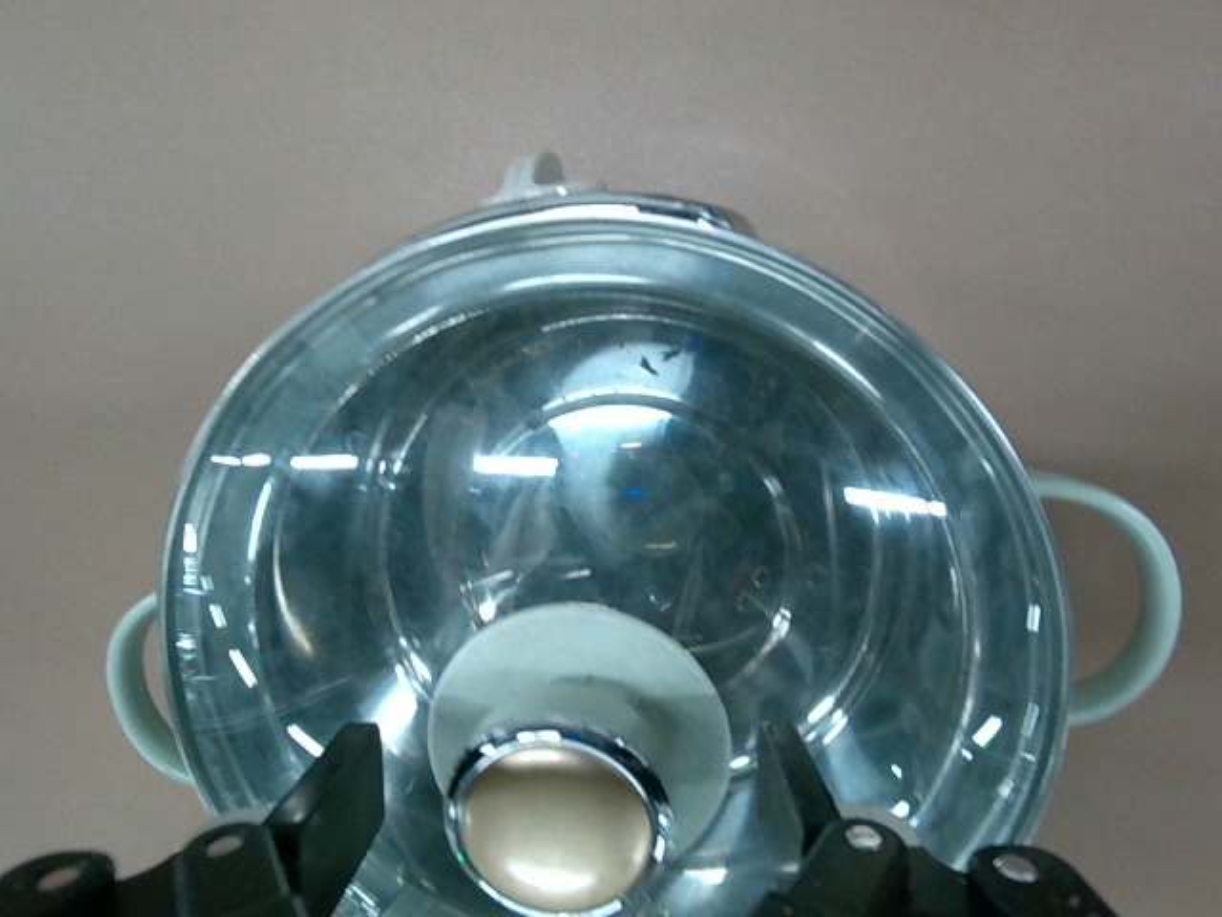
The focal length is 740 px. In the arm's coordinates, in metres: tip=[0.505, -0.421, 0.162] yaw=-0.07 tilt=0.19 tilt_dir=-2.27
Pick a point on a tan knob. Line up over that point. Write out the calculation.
Tan knob: at (556, 828)
Going straight down, the gripper lands at: (570, 746)
Offset right in the picture ≈ 0.001 m
Offset up in the picture ≈ -0.003 m
Picture right, in the arm's axes = (cos(yaw), sin(yaw)) = (cos(-0.07), sin(-0.07)) = (0.998, -0.070)
Picture up, in the arm's axes = (-sin(yaw), cos(yaw)) = (0.070, 0.998)
Move = offset right × picture right + offset up × picture up = 0.001 × (0.998, -0.070) + (-0.003) × (0.070, 0.998) = (0.001, -0.003) m
New position = tip + move = (0.505, -0.421) + (0.001, -0.003) = (0.506, -0.424) m
Length of the move = √(0.001² + (-0.003)²) = 0.003 m
Lined up to begin with (within 0.02 m)? 0.003 < 0.02, so yes
